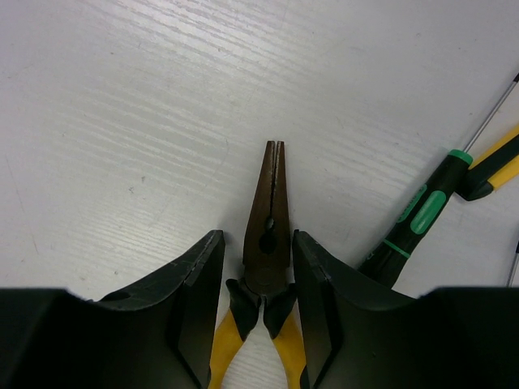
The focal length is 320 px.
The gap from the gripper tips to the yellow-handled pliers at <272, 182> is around 2.7 centimetres.
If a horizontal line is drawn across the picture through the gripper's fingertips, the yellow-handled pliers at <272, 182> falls above it.
